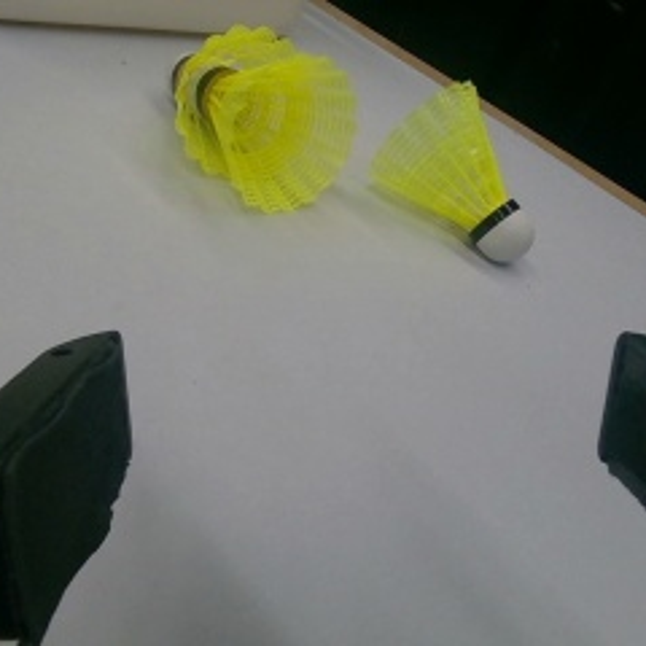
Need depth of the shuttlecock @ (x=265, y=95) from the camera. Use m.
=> 0.256 m
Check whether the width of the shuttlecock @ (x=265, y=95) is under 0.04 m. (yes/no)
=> no
